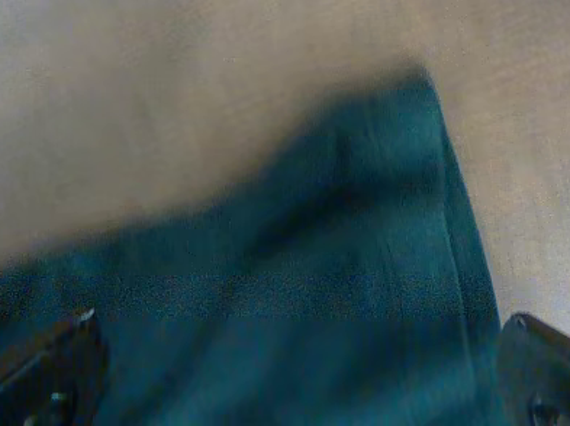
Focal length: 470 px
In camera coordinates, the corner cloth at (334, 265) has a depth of 166 millimetres.
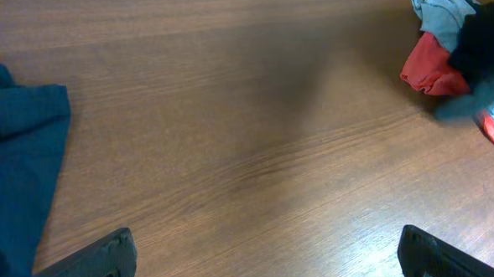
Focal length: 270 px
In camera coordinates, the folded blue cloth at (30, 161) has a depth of 285 millimetres.
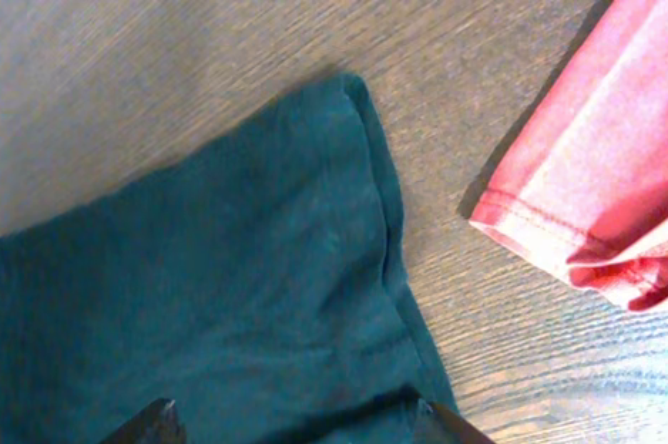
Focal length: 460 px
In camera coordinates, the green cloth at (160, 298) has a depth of 273 millimetres.
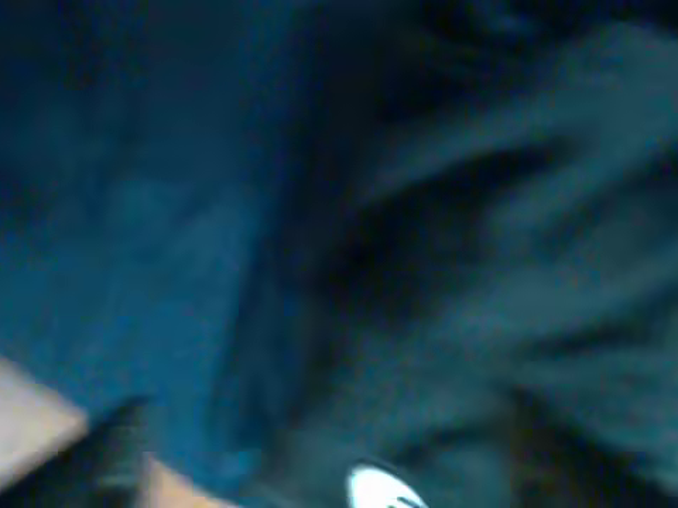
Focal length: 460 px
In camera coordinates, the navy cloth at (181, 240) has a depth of 130 millimetres.
